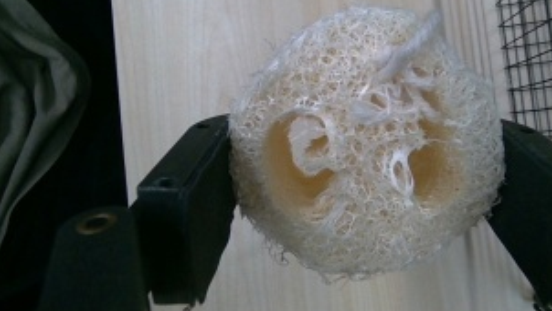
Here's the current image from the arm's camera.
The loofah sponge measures 5.6 cm across.
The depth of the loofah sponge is 8.0 cm.
